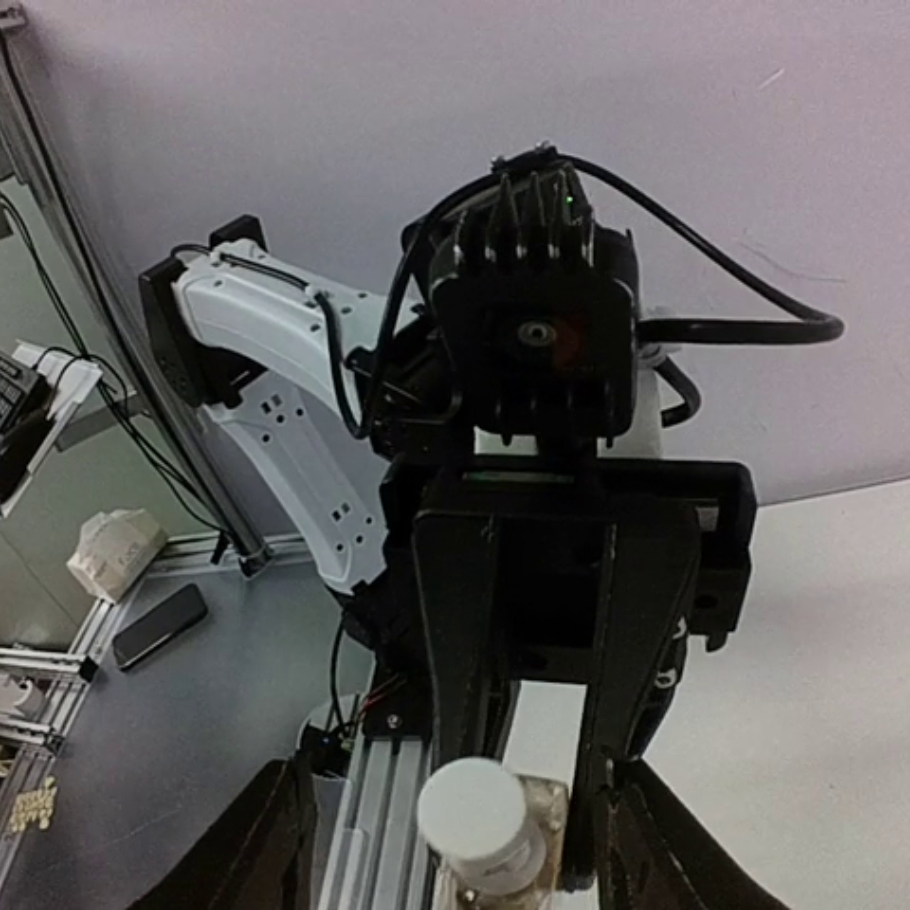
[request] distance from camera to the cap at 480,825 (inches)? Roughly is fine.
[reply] 3 inches
